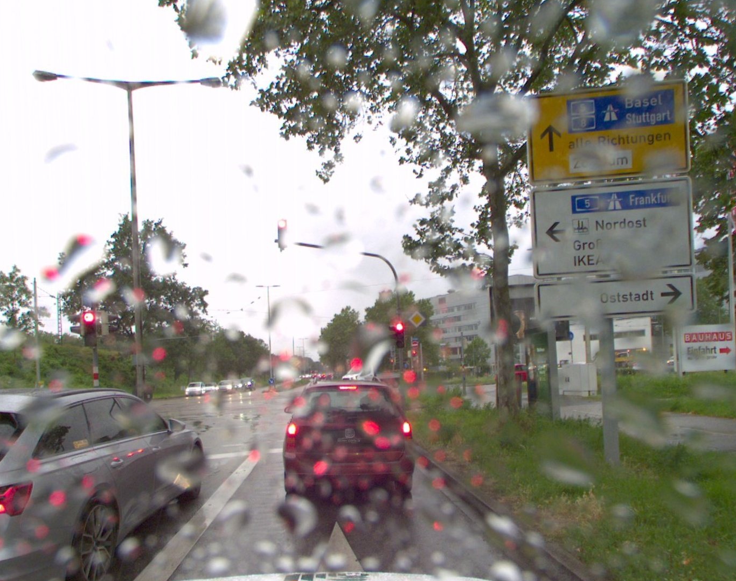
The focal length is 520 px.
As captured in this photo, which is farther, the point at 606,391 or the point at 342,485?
the point at 606,391

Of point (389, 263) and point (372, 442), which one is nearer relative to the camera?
point (372, 442)

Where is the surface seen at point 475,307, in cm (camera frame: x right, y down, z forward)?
(144, 27, 739)

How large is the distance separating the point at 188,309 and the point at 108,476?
61.4m

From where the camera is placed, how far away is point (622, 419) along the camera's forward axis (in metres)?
13.4

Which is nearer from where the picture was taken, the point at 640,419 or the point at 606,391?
the point at 640,419

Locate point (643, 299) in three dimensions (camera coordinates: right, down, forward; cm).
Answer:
(347, 15, 710)

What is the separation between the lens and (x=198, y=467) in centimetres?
632

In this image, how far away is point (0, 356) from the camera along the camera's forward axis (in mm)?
43365

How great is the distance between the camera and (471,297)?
734 cm

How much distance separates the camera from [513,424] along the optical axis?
33.9ft

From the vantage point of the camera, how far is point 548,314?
23.3ft

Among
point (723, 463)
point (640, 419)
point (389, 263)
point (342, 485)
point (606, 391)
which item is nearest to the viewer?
point (342, 485)

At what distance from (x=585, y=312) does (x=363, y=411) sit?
127 inches

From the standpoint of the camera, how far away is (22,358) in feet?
153

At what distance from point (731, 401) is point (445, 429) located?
32.8 ft

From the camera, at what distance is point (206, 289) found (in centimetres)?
6541

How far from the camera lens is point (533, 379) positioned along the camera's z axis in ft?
23.3

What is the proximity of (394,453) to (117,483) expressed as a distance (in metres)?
3.80

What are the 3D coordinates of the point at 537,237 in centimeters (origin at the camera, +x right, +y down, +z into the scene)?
(217, -63, 724)

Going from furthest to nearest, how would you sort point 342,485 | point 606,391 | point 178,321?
point 178,321, point 606,391, point 342,485

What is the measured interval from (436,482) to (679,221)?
454cm

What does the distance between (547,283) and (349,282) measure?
33.6 feet
